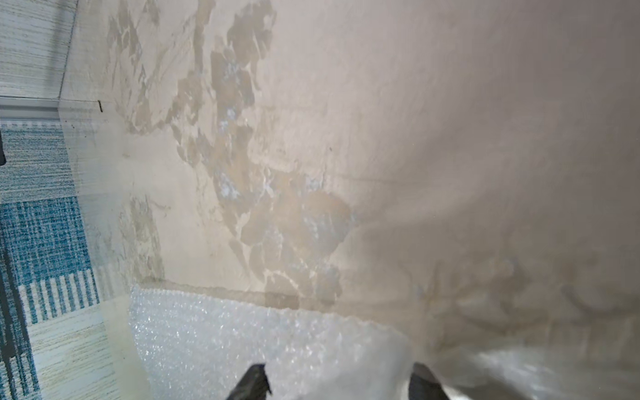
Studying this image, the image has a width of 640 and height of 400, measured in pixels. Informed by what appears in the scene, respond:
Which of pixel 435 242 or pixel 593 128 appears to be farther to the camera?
pixel 435 242

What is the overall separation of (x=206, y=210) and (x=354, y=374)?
0.133 metres

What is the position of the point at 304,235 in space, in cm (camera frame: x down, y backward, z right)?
(1.5, -13.6, -0.6)

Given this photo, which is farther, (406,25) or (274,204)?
(274,204)

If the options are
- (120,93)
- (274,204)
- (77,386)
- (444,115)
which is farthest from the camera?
(77,386)

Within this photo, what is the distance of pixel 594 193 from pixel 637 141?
0.011 metres

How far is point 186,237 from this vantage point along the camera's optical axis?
0.233 meters

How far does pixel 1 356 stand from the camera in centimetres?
56.0

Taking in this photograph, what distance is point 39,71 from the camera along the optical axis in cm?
54.2

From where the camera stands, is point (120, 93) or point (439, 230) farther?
point (120, 93)

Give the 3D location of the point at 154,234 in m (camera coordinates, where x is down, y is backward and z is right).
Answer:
(0.030, -0.289, -0.149)

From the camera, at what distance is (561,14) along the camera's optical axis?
64 millimetres

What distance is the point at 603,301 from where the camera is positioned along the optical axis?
0.065m

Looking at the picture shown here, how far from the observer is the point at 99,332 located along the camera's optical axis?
650mm

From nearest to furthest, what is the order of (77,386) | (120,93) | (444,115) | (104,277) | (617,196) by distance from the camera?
1. (617,196)
2. (444,115)
3. (120,93)
4. (104,277)
5. (77,386)

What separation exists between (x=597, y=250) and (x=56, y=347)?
0.817 metres

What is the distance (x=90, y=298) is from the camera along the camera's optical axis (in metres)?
0.650

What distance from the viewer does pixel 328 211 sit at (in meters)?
0.123

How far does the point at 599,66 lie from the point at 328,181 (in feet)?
0.272

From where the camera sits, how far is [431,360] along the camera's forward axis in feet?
0.324

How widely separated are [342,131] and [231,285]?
12.6cm

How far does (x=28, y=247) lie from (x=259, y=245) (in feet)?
2.226

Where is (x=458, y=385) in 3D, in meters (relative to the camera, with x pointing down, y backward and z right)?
(0.054, -0.093, 0.044)
